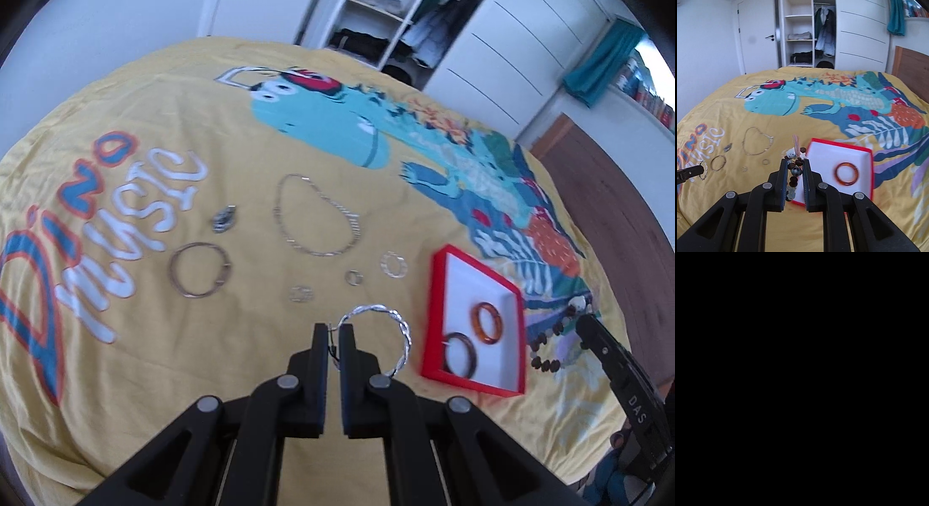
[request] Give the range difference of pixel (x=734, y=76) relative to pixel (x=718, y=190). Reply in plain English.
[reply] It's 172.1 cm farther away.
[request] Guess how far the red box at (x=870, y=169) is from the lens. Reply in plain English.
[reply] About 29.9 cm.
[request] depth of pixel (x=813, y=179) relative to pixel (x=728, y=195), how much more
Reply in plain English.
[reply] My estimate is 3.0 cm.
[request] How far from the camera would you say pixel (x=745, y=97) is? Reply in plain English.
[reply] 69.4 cm or so.
